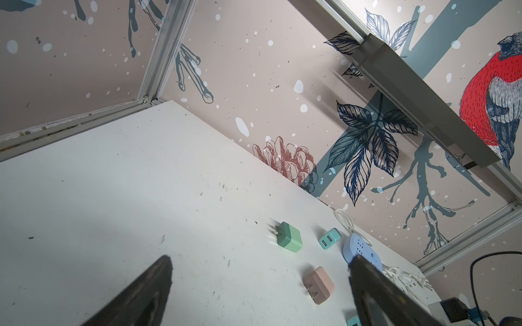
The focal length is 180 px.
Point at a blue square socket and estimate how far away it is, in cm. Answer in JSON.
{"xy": [330, 238], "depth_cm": 44.5}
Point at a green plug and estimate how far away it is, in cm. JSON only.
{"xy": [289, 235], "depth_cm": 36.0}
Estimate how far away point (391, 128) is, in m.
0.582
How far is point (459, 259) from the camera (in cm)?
71.3
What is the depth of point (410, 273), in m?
0.654
